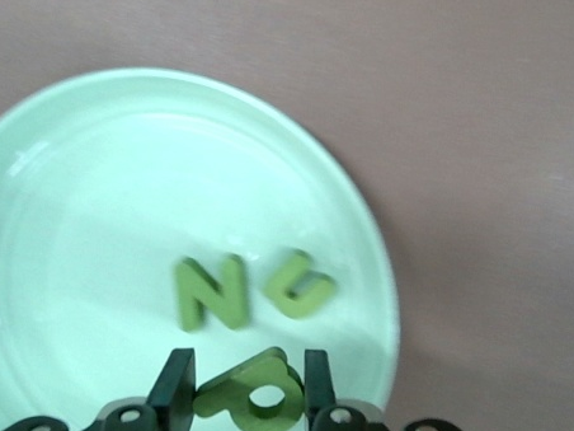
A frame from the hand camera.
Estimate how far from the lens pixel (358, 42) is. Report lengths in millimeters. 198 millimeters
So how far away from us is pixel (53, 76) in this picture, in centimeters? 21.5 centimeters
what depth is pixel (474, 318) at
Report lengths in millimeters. 208 millimeters
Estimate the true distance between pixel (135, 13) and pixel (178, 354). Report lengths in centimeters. 14.3 centimeters
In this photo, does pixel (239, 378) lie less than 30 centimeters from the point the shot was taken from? yes
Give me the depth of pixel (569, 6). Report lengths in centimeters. 18.7 centimeters
